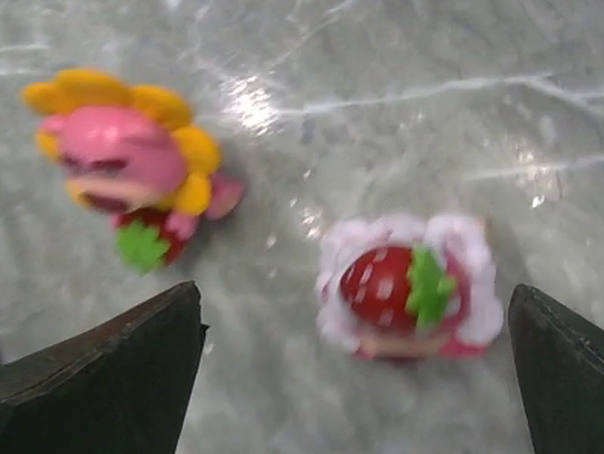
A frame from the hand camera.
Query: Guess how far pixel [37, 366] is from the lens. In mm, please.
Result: Approximately 97 mm
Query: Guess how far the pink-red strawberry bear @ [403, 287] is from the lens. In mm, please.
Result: Approximately 128 mm
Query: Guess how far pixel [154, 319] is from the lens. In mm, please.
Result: Approximately 122 mm
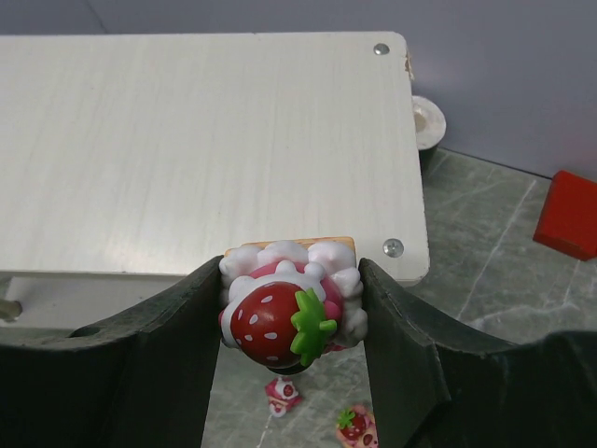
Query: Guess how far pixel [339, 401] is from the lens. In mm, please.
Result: Approximately 494 mm
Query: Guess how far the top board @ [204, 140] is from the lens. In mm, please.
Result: Approximately 250 mm
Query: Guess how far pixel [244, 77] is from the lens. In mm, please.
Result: Approximately 272 mm
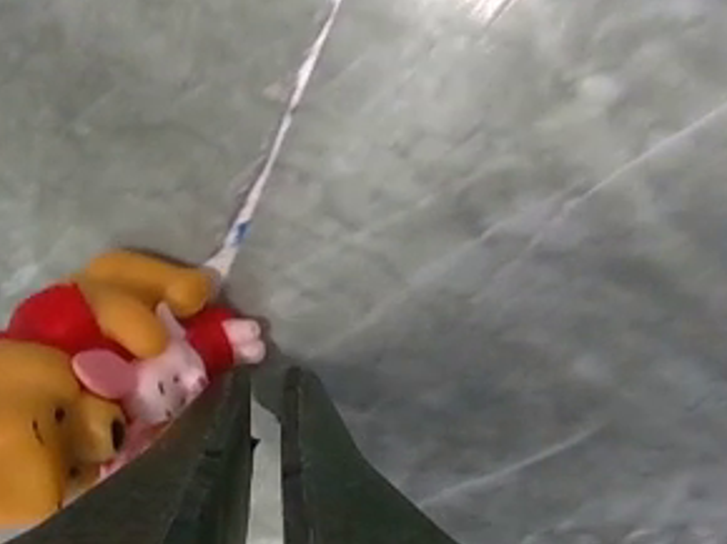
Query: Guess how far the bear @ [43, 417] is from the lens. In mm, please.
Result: Approximately 129 mm
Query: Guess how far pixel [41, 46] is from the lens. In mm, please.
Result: Approximately 140 mm
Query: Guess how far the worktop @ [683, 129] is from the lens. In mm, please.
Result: Approximately 113 mm
